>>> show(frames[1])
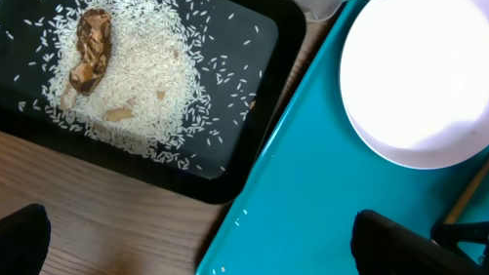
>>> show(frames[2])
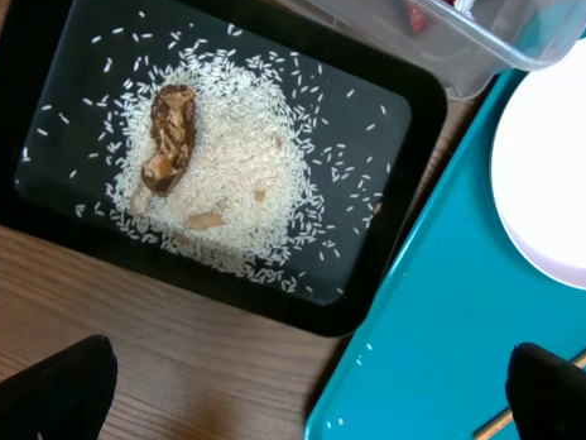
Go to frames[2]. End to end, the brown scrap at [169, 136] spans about 0.07 m.
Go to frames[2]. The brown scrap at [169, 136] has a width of 0.03 m.
